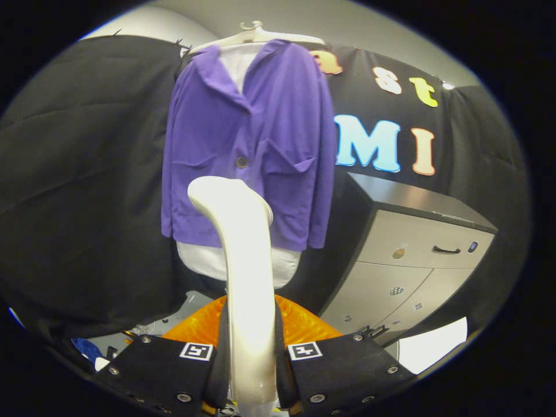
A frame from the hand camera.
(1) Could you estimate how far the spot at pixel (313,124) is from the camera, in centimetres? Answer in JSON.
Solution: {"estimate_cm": 33.7}
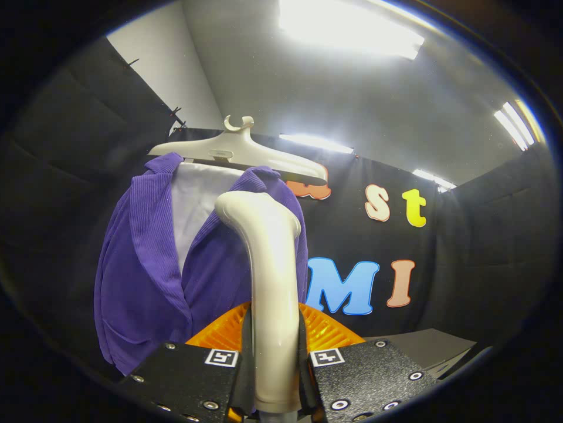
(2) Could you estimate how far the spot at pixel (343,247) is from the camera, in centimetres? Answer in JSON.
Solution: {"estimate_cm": 86.8}
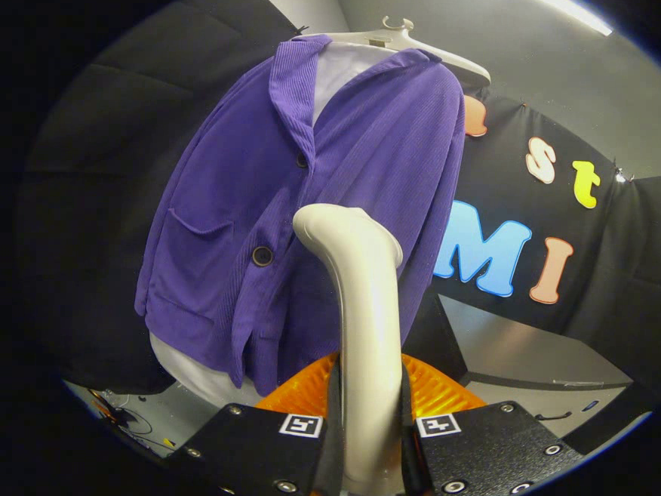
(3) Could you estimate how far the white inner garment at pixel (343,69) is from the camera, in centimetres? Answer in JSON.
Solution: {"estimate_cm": 25.0}
